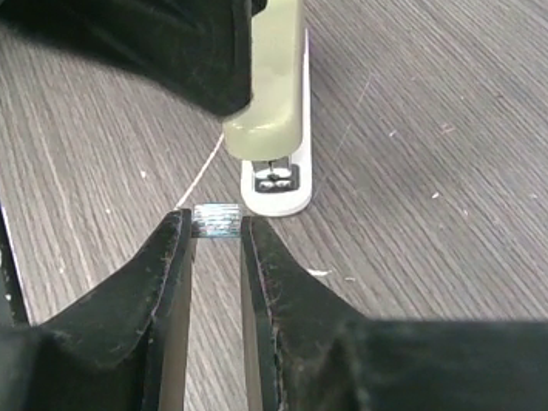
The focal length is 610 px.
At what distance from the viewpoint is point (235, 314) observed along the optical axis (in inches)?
9.41

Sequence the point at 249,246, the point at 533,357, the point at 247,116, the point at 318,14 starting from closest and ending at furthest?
the point at 533,357 → the point at 249,246 → the point at 247,116 → the point at 318,14

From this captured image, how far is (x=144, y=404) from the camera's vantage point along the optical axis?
61 millimetres

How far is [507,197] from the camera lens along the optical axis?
247 mm

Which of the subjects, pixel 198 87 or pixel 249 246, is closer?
pixel 249 246

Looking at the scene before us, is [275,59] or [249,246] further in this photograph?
[275,59]

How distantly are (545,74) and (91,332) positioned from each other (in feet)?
0.826

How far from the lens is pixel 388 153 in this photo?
0.263 metres

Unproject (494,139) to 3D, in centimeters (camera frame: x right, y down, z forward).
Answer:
(9.2, -2.8, 26.0)

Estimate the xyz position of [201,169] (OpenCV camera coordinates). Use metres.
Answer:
(-0.033, -0.017, 0.273)

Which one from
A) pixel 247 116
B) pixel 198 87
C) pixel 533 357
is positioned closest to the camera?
pixel 533 357

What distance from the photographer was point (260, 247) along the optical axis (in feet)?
0.389

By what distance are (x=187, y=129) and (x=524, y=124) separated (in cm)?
14.8

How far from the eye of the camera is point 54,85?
0.312 meters

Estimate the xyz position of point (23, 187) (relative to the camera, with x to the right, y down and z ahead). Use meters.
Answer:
(-0.120, -0.008, 0.282)

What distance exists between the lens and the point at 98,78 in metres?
0.309

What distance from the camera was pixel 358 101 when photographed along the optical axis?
279 mm

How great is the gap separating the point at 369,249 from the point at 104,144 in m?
0.135

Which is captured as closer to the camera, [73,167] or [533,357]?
[533,357]

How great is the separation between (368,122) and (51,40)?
0.164 m

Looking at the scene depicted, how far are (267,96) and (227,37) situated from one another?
0.234 ft

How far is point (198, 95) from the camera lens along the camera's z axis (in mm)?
172

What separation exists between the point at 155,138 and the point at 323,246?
0.098 m
